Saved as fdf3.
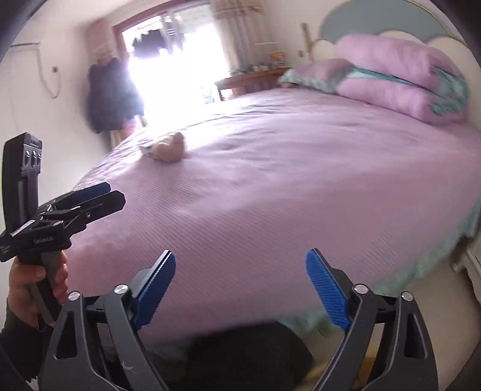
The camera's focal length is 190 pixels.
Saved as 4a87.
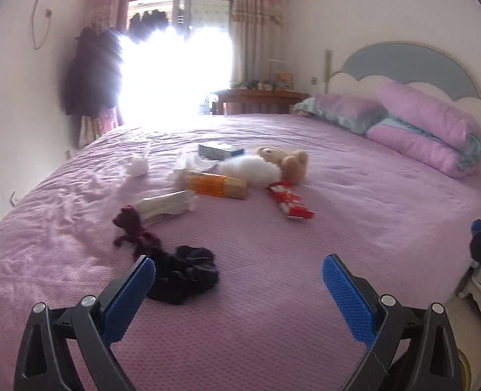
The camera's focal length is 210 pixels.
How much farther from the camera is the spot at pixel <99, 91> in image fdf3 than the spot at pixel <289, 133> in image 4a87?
19.4 inches
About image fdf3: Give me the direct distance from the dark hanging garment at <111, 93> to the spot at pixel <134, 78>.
~17.5 inches
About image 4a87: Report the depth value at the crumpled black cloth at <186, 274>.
~7.2 inches
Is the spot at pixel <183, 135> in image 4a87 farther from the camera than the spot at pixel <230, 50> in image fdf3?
no
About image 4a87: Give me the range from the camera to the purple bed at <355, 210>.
~13.1 inches
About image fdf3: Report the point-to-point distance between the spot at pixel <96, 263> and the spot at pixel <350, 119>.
~25.9 inches
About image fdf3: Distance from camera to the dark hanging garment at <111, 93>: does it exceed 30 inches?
yes
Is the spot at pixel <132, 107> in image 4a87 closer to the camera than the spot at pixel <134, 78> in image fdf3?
no
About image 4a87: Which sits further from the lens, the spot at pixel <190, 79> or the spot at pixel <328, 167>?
the spot at pixel <190, 79>
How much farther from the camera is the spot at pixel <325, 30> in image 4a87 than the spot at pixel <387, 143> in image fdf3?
49.5 inches
